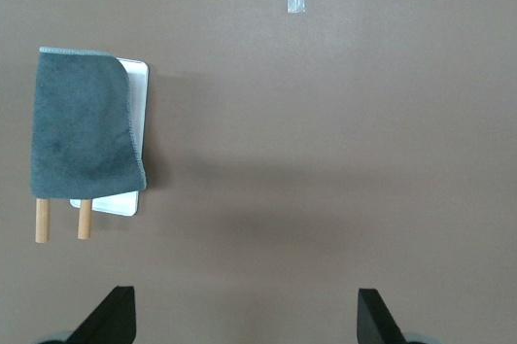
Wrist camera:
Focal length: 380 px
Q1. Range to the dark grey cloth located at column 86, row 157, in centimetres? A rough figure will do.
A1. I'd estimate 46 cm.

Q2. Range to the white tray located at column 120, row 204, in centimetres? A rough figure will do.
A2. I'd estimate 58 cm.

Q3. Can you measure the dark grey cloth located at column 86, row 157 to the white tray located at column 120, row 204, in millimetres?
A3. Around 137 mm.

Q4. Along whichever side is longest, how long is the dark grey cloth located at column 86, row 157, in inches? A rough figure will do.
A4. It's about 7 in long.

